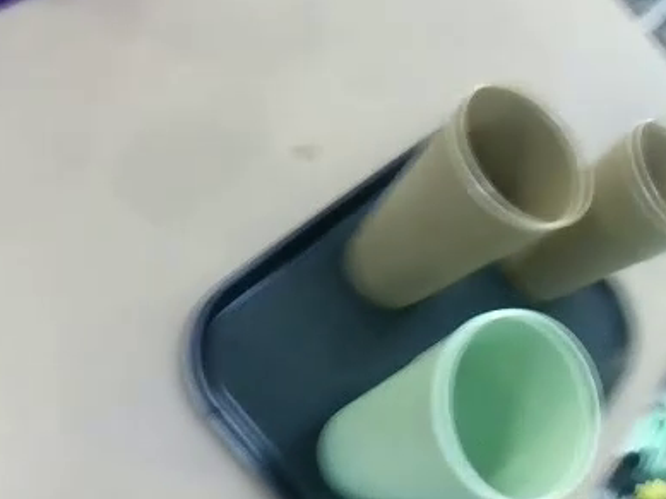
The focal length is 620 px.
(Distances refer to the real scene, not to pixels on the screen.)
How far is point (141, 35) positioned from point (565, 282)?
36.9cm

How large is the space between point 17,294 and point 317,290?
193 millimetres

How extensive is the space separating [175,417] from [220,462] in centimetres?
3.8

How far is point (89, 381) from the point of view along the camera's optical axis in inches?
13.23

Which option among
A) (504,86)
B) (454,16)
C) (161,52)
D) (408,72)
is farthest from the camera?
(454,16)

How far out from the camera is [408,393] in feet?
0.91

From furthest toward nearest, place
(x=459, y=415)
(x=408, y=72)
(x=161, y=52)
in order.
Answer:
(x=408, y=72) > (x=161, y=52) > (x=459, y=415)

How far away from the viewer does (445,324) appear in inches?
17.37

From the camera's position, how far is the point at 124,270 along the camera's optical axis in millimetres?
368

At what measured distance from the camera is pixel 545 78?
59.4 centimetres

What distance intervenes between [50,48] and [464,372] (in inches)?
14.03

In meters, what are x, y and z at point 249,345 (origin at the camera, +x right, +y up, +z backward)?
(-0.052, -0.059, -0.381)

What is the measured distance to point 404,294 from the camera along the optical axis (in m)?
0.41

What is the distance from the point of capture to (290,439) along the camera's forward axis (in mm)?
368

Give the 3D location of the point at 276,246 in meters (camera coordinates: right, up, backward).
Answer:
(-0.036, 0.002, -0.396)

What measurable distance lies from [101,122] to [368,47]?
0.769 ft

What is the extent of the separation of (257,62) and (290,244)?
15.5 cm

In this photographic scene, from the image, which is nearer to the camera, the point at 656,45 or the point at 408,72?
the point at 408,72

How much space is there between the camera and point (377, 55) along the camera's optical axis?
1.678ft

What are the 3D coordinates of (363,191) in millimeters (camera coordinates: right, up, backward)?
(22, 42, -441)

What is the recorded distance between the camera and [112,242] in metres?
0.37

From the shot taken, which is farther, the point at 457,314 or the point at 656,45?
the point at 656,45
